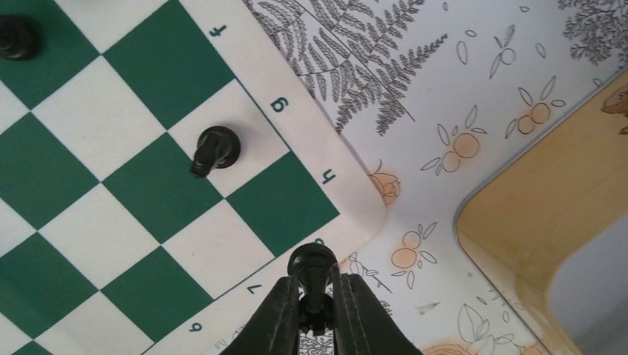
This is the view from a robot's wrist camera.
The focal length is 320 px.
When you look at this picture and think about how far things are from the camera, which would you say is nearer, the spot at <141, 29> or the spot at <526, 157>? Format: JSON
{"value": "spot at <141, 29>"}

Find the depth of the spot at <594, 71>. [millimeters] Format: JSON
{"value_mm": 143}

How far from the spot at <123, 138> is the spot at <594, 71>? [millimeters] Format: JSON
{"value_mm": 209}

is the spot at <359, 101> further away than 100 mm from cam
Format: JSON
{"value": true}

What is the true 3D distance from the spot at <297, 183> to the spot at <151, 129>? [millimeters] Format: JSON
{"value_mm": 65}

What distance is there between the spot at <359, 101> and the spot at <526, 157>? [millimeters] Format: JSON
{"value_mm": 82}

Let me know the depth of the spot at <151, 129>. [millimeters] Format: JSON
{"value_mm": 132}

